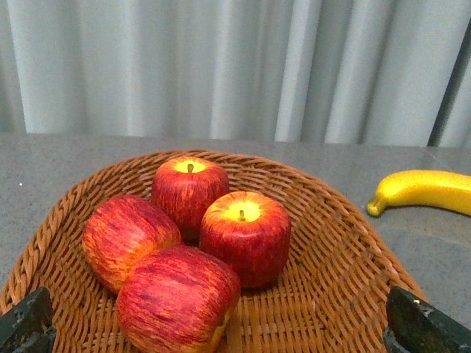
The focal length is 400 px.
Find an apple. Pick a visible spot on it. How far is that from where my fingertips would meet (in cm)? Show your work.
Where the fingertips would meet: at (211, 292), depth ≈ 10.2 cm
Apple: at (178, 298), depth ≈ 21.7 cm
Ahead = object depth − fingertip depth = 21.7 − 10.2 = 11.5 cm
Right of the fingertips ≈ -0.8 cm
Down from the fingertips ≈ 2.7 cm
Distance = √(ahead² + right² + down²) = √(11.5² + (-0.8)² + 2.7²) = 11.8 cm
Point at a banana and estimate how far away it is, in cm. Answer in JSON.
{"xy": [455, 192], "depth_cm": 42.8}
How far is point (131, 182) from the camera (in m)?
0.380
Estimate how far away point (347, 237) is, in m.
0.293
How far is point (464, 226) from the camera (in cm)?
41.8
